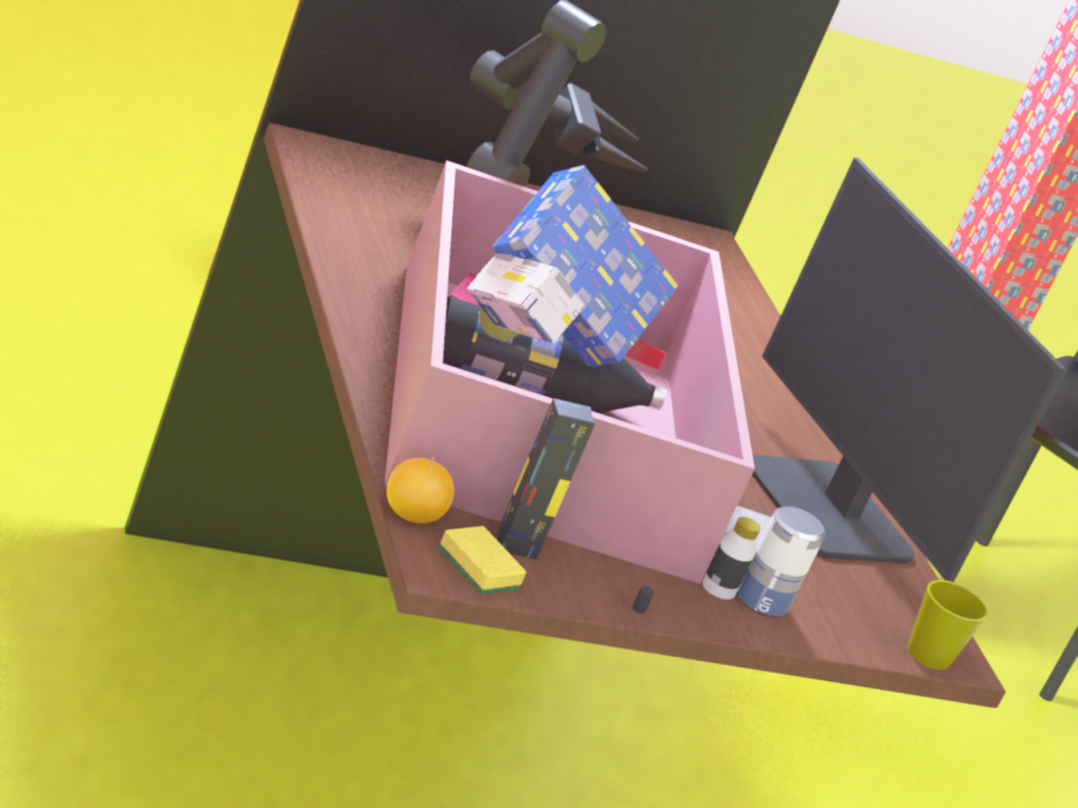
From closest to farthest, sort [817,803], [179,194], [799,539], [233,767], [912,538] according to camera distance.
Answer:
[799,539] < [912,538] < [233,767] < [817,803] < [179,194]

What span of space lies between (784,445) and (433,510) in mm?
717

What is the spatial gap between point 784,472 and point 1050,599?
1.905 meters

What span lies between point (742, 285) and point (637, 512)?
95.4 centimetres

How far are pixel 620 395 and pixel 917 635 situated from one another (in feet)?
1.660

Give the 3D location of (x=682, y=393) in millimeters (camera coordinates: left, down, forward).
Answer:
(-193, -14, 3225)

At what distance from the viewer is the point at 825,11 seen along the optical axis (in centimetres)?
370.8

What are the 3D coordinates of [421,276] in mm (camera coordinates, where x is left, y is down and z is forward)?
(153, -167, 3124)

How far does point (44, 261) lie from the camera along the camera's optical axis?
463.5 cm

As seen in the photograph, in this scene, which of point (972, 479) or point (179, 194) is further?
point (179, 194)

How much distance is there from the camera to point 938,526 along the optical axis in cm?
296.2

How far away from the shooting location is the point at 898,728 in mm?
4286

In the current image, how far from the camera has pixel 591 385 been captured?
3104 mm

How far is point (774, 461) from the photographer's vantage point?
3.213 m

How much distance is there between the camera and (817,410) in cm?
319.7

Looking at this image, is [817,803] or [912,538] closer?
[912,538]

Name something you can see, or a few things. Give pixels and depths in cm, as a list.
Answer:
- monitor (901,385): 304.8 cm
- box (545,478): 273.8 cm

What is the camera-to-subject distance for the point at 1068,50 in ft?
13.461
